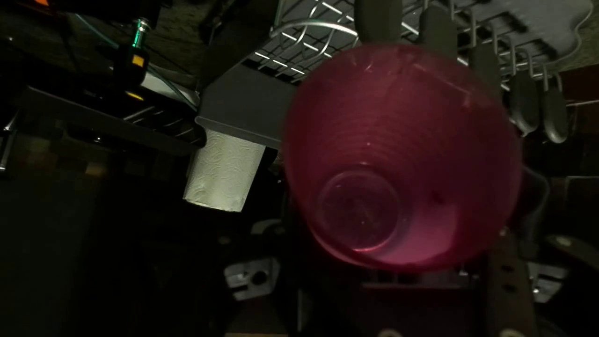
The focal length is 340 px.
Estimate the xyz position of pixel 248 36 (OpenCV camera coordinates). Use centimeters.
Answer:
(-5.1, -12.8, 32.9)

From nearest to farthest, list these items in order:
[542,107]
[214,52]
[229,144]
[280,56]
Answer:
[542,107], [214,52], [280,56], [229,144]

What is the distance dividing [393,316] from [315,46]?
430mm

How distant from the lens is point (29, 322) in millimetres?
1310

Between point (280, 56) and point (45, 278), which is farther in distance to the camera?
point (45, 278)

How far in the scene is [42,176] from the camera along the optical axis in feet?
4.484

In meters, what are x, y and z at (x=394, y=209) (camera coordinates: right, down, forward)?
(0.027, 0.011, 0.098)

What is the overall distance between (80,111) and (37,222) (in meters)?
1.393

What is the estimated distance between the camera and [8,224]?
4.246 ft

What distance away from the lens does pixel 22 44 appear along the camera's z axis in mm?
925

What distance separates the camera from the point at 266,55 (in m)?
0.519

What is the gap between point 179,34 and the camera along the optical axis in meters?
0.620

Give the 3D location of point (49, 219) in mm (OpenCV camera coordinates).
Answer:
(-1006, 195, 1374)

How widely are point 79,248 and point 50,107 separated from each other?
1414 mm

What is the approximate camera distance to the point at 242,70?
54.4 cm

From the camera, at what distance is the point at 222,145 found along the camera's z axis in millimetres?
700

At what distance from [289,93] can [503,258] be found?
1.720ft

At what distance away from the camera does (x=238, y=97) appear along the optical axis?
53.6 centimetres

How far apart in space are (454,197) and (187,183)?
694mm

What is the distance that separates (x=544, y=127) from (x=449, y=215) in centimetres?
31.4

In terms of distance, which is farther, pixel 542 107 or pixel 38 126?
pixel 38 126

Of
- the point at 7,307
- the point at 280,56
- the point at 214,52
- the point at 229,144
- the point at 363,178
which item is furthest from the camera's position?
the point at 7,307

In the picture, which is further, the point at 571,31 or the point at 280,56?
the point at 280,56
